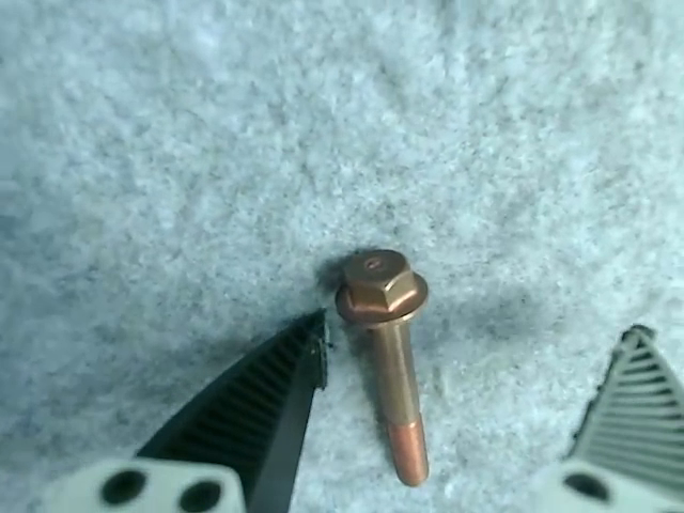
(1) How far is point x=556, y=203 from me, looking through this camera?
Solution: approx. 12.0 centimetres
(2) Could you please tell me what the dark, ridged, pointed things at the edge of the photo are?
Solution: They are the fingers of the gripper.
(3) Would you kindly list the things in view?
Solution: A bolt, two gripper fingers, a grey fuzzy surface
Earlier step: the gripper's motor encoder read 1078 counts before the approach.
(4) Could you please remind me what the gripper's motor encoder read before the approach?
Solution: The gripper's motor encoder read 1078 counts.
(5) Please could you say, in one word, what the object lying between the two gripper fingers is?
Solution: Bolt
